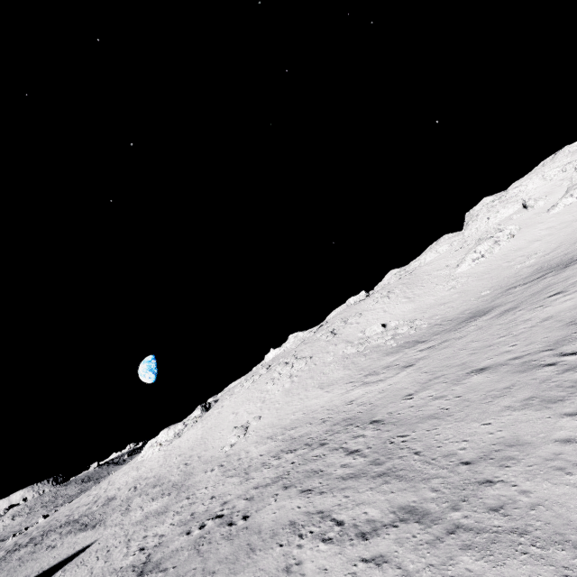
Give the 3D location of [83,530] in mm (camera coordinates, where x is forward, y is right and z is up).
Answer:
(28828, -20495, -24189)

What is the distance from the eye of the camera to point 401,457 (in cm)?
1251

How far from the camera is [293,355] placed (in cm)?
4678

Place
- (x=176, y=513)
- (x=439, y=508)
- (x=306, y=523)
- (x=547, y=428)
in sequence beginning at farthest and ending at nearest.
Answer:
1. (x=176, y=513)
2. (x=306, y=523)
3. (x=547, y=428)
4. (x=439, y=508)

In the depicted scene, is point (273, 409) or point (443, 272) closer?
point (273, 409)

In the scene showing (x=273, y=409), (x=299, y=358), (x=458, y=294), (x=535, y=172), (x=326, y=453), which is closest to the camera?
(x=326, y=453)

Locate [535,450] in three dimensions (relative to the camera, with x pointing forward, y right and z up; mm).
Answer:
(9312, 7959, -5224)

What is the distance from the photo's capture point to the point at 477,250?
4534 centimetres

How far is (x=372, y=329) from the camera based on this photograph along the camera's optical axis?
39531mm

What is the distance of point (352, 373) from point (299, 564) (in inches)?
894

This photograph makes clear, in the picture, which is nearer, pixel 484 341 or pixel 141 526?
pixel 484 341

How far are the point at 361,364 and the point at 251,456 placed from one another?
15.0 meters

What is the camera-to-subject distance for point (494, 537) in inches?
289

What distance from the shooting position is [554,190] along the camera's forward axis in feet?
162

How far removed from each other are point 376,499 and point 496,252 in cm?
4557

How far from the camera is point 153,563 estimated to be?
51.5 ft

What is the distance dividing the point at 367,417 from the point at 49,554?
106 ft

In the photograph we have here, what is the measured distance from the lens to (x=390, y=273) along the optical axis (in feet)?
214

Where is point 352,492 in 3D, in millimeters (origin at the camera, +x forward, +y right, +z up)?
(11930, 2628, -8444)

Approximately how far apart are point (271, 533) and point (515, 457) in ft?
32.3

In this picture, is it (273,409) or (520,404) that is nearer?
(520,404)

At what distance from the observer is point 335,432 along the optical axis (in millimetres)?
19297

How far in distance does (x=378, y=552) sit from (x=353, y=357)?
27.3m
